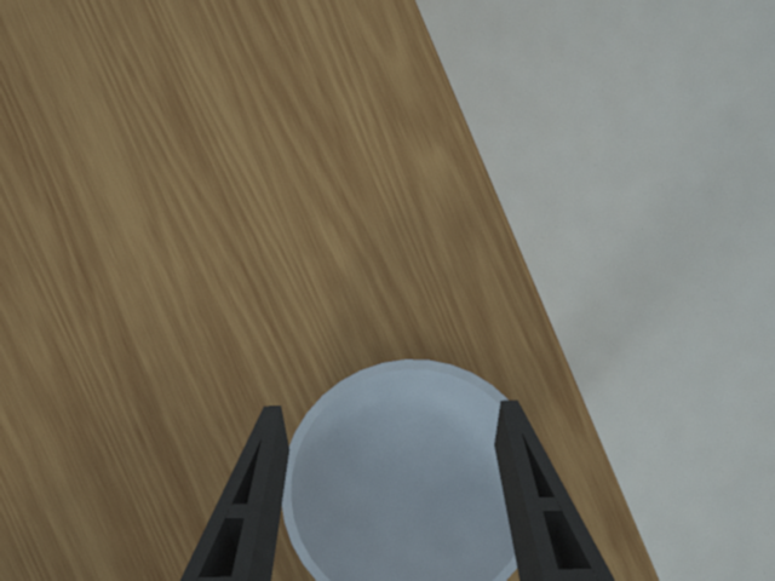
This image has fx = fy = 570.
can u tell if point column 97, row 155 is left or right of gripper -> Looks like left.
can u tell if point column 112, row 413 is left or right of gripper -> Looks like left.
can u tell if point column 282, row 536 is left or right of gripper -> Looks like left.
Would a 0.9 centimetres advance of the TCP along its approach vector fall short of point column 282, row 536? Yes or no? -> Yes.
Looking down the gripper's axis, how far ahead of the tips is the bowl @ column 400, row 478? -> 3.2 centimetres.
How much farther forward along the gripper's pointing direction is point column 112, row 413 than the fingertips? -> Roughly 4.7 centimetres.
